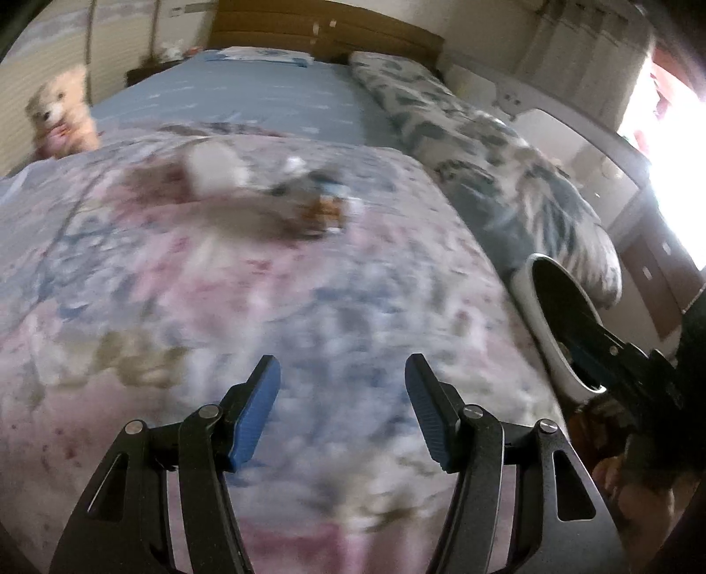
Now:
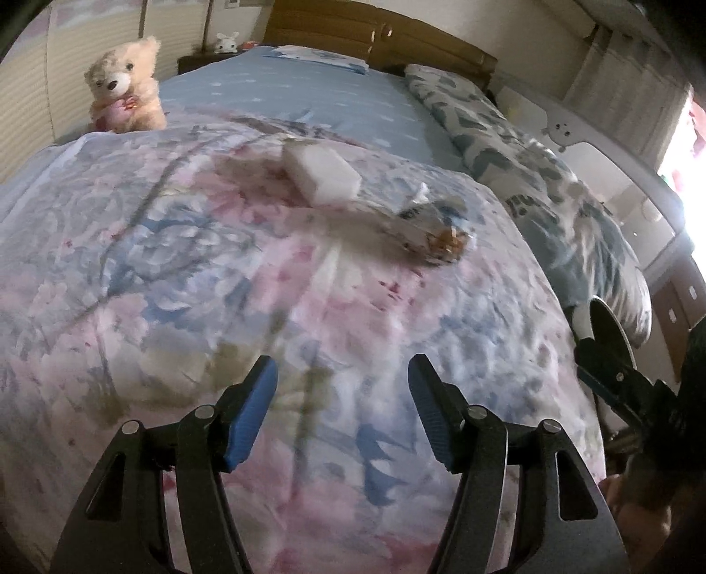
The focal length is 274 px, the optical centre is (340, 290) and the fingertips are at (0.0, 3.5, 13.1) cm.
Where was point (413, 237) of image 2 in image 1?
[283, 211]
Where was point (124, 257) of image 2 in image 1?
[48, 270]
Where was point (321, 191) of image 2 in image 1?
[203, 184]
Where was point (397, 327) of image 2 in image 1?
[260, 304]
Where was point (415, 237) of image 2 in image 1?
[285, 211]
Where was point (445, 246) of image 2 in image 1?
[315, 215]
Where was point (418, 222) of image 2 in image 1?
[289, 196]
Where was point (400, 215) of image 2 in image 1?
[273, 193]
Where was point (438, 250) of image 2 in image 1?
[309, 220]
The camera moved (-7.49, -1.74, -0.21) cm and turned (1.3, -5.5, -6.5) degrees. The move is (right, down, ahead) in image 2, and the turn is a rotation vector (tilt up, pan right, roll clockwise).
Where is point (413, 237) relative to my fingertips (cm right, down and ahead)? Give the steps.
In image 1: (283, 211)
Lens distortion: small
With the camera's turn undone = (283, 211) rotated by (-1.3, 5.5, 6.5) degrees = (319, 214)
Shift in x = 319 - 413 = -94 px
Pixels from centre = 319 - 340 = -21 px
Depth = (focal length · move right - pixels from centre · move ahead) / shift = (274 · (-7.49) - (-21) · (-0.21)) / (-94) = (-2052.26 - 4.41) / (-94) = -2056.67 / (-94) = 21.9 cm
Right of the camera ≈ 6.0 cm
Down from the camera ≈ -4.4 cm
Offset = (right, down, depth) - fingertips = (6.0, -4.4, 21.9) - (0.0, 3.5, 13.1) = (6.0, -7.9, 8.8) cm
If I closed now, would that point be between the fingertips? no
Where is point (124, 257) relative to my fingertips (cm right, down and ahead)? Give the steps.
In image 1: (48, 270)
Lens distortion: too large to triangulate
Depth by eye ≈ 15.8 cm
Right of the camera ≈ -16.3 cm
Down from the camera ≈ -2.5 cm
Offset = (right, down, depth) - fingertips = (-16.3, -2.5, 15.8) - (0.0, 3.5, 13.1) = (-16.3, -6.0, 2.7) cm
If I closed now, would that point be between the fingertips? no
